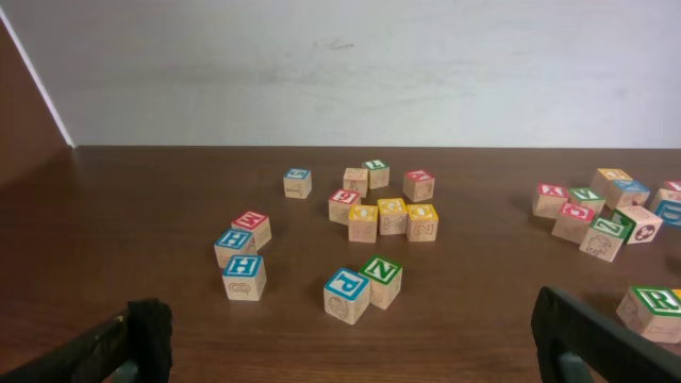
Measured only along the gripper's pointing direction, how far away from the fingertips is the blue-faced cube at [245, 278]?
Still 16.8 centimeters.
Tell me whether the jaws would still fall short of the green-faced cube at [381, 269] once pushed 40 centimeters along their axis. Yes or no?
No
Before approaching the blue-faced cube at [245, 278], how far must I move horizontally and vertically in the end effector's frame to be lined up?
Shift 8.4 centimeters to the left and 12.9 centimeters down.
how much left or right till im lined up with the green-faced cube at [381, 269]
About 3.6 centimeters to the right, I think.
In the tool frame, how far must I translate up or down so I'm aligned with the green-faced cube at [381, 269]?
Move 12.6 centimeters down.
